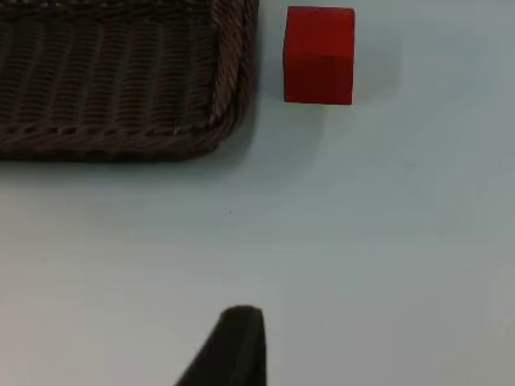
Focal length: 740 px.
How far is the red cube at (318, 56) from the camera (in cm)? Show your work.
Actual size ≈ 6.6 cm
Edge pixels: (317, 102), (320, 7)
Size in the image = sqrt((320 - 317)^2 + (102 - 7)^2) = 95 px
Distance from the camera = focal length * actual size / size in the image = 740 * 6.6 / 95 = 51.4 cm
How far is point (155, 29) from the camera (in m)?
0.56
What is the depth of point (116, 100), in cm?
51.3
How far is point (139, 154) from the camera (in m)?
0.47
